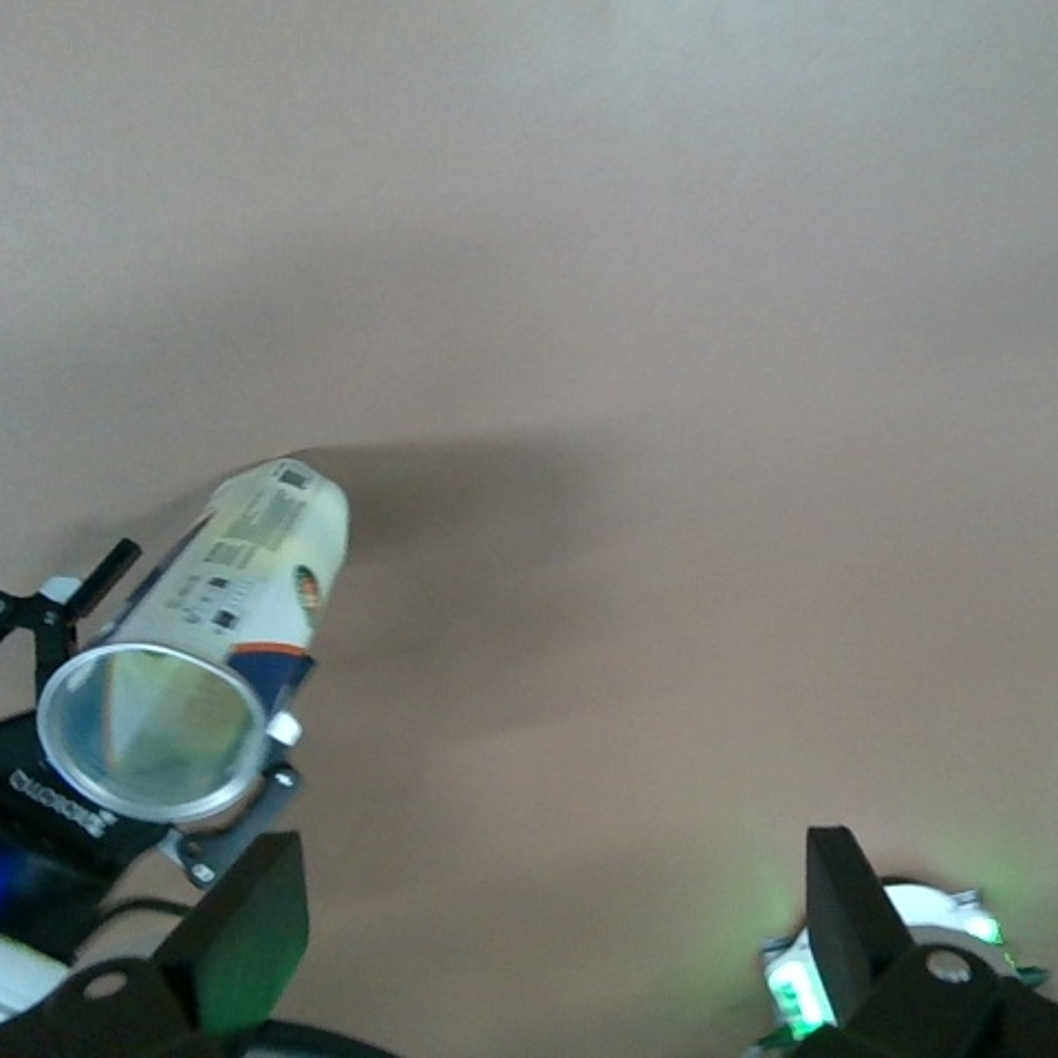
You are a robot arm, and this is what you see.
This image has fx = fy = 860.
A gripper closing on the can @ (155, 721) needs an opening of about 7 cm.
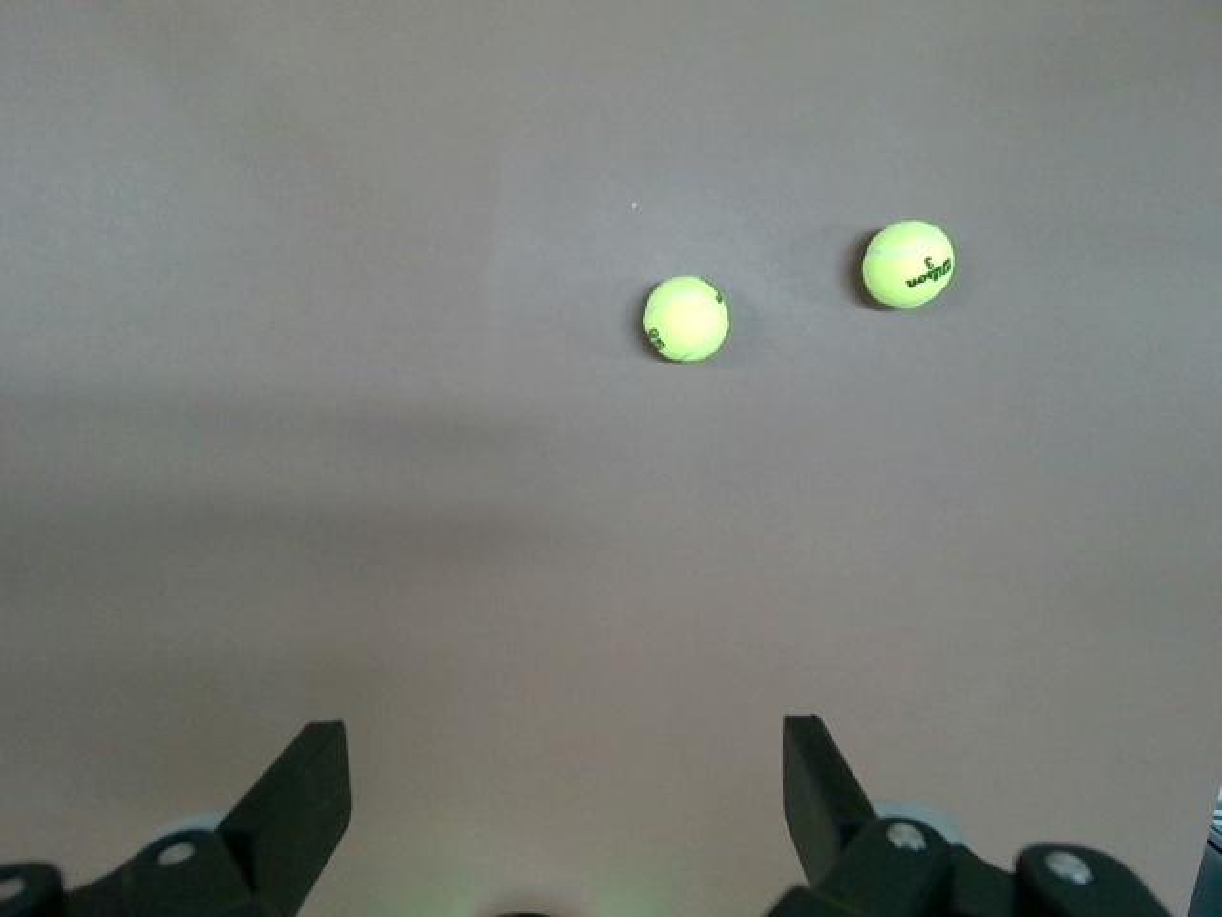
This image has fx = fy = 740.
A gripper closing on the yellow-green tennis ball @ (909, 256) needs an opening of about 7 cm.
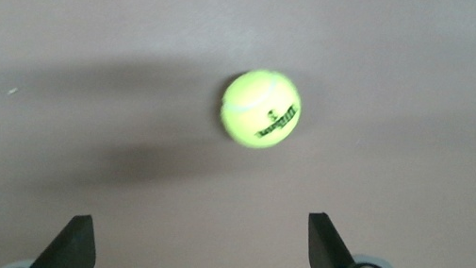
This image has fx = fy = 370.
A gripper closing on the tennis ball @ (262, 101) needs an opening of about 7 cm.
